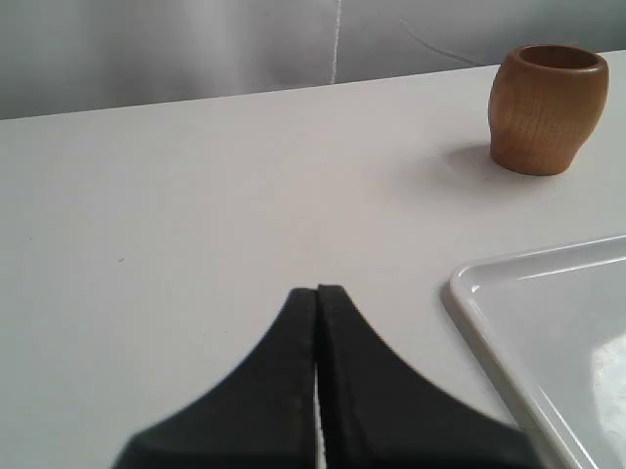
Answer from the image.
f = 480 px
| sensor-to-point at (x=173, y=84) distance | 655 mm. |
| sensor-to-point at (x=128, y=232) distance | 441 mm. |
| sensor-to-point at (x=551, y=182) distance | 422 mm. |
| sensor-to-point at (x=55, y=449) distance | 308 mm. |
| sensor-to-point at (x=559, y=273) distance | 333 mm. |
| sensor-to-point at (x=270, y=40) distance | 636 mm. |
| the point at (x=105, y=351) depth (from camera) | 354 mm. |
